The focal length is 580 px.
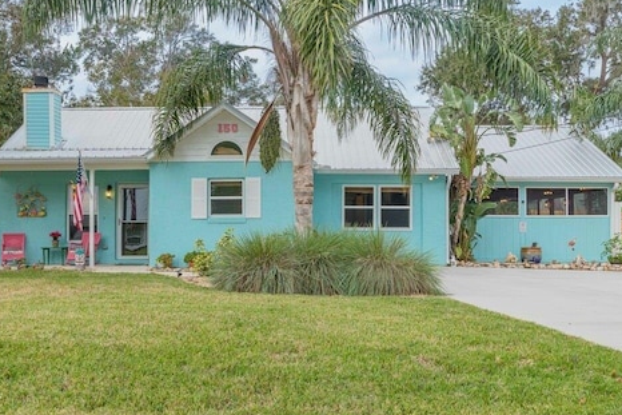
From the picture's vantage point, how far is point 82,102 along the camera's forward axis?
2906 centimetres

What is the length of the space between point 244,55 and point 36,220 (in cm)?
670

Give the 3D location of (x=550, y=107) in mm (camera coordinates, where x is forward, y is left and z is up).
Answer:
(10005, -4133, 1723)

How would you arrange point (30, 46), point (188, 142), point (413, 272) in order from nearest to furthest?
1. point (413, 272)
2. point (188, 142)
3. point (30, 46)

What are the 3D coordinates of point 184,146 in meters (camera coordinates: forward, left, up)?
(13.54, 2.96, 1.44)

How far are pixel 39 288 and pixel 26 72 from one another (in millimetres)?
22116

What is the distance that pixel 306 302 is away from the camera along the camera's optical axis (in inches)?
288

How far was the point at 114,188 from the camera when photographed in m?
14.4

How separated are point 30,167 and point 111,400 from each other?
37.0ft

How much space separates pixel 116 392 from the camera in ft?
13.3

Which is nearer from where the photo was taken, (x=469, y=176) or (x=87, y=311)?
(x=87, y=311)

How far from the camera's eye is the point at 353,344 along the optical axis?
5.09 metres

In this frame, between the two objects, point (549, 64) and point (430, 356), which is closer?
point (430, 356)

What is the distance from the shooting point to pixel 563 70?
84.1ft

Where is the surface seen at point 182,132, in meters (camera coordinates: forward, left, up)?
(12.67, 2.83, 1.63)

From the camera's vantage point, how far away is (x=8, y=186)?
569 inches

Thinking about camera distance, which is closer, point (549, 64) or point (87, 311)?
point (87, 311)

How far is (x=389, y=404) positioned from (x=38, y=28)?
8.96 metres

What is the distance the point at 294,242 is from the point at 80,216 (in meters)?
5.90

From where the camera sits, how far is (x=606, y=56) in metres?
24.5

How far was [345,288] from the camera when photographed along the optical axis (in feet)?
28.2

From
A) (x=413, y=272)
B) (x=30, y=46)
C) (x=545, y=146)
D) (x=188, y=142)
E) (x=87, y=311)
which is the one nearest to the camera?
(x=87, y=311)

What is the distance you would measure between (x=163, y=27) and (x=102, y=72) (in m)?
20.9
